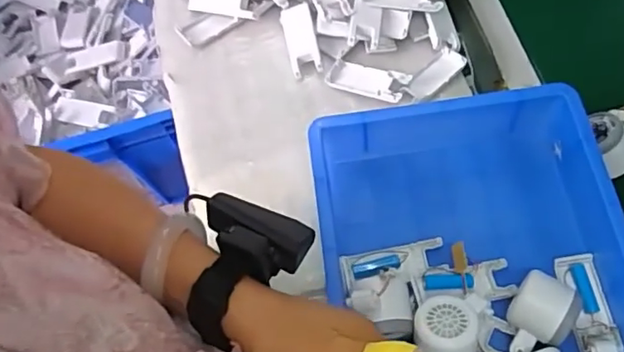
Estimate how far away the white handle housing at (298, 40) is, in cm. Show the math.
Edges: (283, 9), (300, 79)
Actual span ≈ 9.3 cm
Span in the image = √((300 - 283)² + (79 - 9)²) = 72 px
Focal length ≈ 550 px
Depth = focal length × actual span / span in the image = 550 × 9.3 / 72 = 71.0 cm
